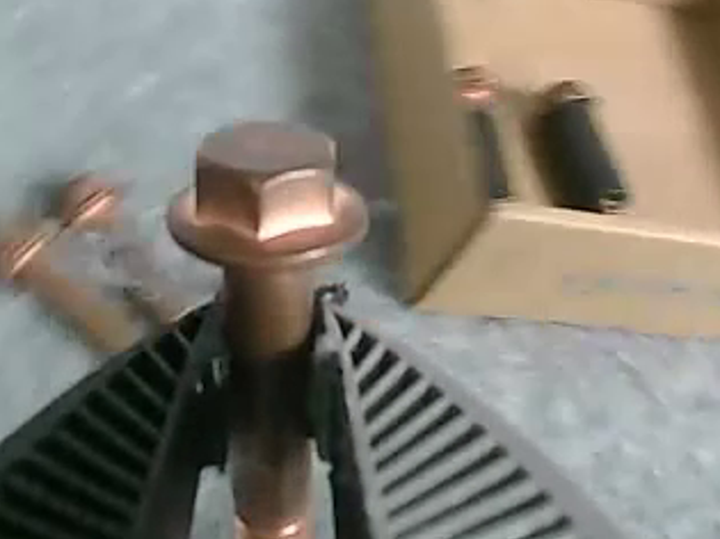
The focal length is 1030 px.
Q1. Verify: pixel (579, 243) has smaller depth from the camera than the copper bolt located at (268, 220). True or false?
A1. false

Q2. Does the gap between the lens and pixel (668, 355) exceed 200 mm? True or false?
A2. true

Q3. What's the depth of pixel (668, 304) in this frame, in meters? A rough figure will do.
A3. Close to 0.31 m.

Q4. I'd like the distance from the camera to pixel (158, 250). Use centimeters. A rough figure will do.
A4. It's about 28 cm away.

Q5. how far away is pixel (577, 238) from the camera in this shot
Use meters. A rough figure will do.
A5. I'd estimate 0.27 m.

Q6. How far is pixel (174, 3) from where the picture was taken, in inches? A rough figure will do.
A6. About 13 in.

